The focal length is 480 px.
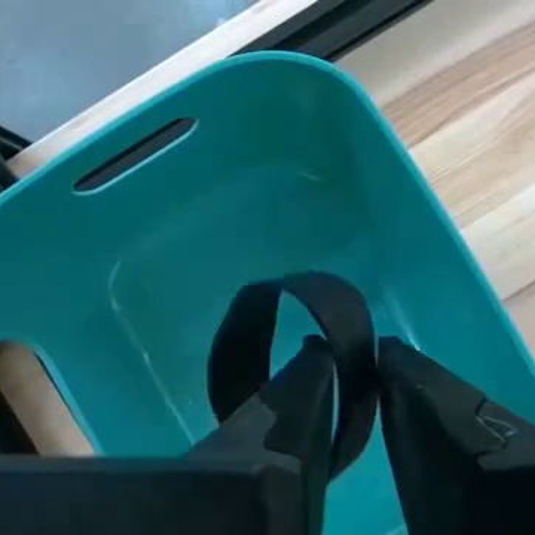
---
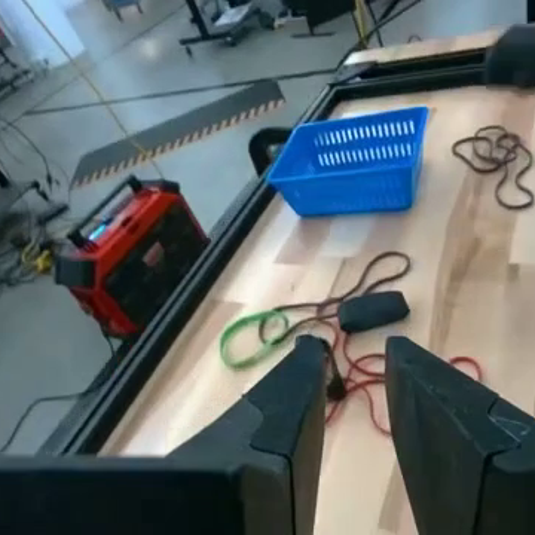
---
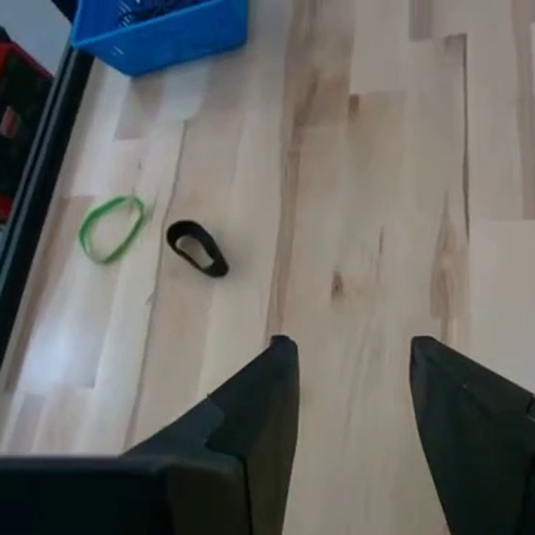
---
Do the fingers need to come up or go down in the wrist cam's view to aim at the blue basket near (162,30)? Shift up.
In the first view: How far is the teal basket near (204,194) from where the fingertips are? 13.1 centimetres from the fingertips.
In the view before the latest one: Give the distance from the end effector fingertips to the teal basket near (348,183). 36.9 centimetres from the fingertips.
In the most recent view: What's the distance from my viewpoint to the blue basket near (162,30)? That's 39.4 centimetres.
